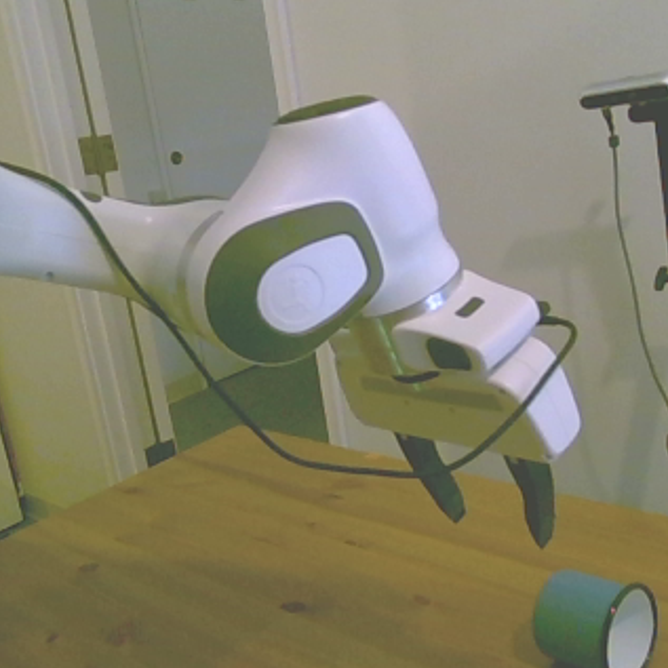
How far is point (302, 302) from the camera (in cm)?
47.8
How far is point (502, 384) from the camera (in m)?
0.518
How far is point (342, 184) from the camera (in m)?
0.495
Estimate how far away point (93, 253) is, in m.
0.536
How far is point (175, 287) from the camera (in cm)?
51.8
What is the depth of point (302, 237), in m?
0.469
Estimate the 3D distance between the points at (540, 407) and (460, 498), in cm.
18.7
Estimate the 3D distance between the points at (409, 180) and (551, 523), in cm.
27.8
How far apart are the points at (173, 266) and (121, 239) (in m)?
0.052
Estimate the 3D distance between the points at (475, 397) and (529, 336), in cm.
5.7
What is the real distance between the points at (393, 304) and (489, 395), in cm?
8.8
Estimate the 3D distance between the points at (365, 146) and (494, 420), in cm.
19.8
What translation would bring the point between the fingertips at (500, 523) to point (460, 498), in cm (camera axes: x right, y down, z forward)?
-2.8, -1.5, 2.7
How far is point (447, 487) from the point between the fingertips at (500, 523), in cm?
5.0
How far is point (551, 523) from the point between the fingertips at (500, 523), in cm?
5.1
